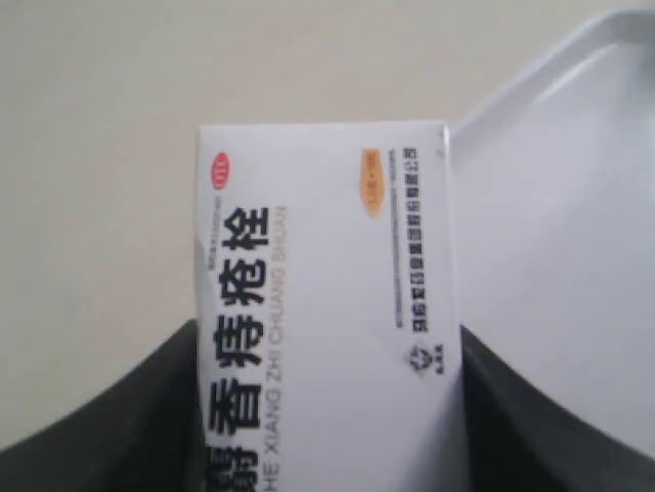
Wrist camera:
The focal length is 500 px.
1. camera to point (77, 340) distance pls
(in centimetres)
26.3 cm
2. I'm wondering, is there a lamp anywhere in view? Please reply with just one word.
No
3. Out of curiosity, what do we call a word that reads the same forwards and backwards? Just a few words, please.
It's called a palindrome.
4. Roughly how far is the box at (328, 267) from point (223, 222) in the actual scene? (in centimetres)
2.3 cm
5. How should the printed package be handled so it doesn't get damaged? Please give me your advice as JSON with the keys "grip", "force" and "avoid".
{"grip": "hold it by two opposite sides", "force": "gentle", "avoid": "squeezing hard enough to dent or crush it"}
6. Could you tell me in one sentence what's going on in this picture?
A dark gripper is holding a white box printed with Chinese characters above a pale surface, with part of a white tray at the right.
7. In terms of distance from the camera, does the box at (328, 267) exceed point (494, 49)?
no
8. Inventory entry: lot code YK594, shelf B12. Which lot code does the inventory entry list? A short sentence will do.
The lot code listed is YK594.
